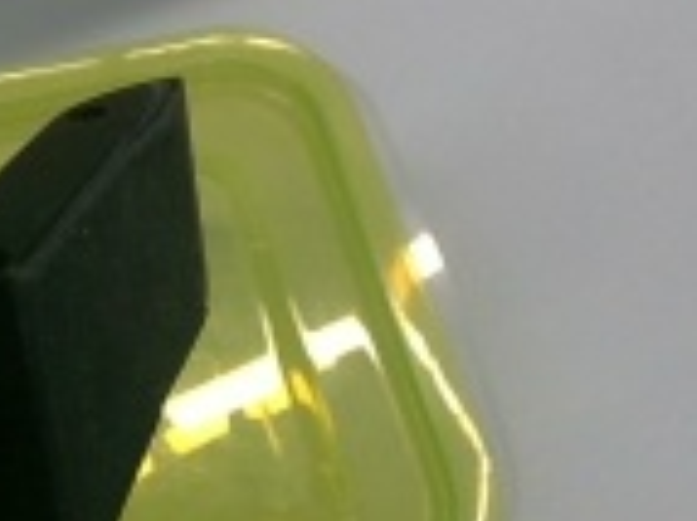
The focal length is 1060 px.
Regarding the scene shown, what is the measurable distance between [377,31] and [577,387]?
0.098 metres

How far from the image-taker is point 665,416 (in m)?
0.216

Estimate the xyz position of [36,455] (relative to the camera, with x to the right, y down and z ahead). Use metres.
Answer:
(-0.021, 0.013, 0.078)

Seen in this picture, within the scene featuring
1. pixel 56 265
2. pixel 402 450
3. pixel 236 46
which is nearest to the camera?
pixel 56 265

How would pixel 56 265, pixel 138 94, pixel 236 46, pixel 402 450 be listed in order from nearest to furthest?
pixel 56 265, pixel 138 94, pixel 402 450, pixel 236 46

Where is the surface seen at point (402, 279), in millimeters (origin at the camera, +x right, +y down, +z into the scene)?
(12, 4, 224)

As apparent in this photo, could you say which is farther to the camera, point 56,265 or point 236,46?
point 236,46

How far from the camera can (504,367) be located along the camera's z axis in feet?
0.716

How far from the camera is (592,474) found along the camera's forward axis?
0.687ft

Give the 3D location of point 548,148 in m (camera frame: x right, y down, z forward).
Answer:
(0.047, -0.026, 0.243)

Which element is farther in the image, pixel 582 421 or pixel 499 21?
pixel 499 21

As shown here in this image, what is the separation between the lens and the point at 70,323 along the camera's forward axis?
0.080 metres

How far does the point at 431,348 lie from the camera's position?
219mm

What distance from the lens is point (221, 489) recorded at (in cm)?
20.5

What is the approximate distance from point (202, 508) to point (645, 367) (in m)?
0.094

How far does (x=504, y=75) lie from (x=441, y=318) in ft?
0.219

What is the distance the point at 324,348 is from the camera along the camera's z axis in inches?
8.60

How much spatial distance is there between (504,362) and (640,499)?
0.038 meters

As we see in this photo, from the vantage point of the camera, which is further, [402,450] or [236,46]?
[236,46]

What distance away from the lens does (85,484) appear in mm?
82

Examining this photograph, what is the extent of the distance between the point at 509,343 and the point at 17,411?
155 mm

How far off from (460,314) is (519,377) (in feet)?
0.059

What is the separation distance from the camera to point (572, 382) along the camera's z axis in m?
0.218
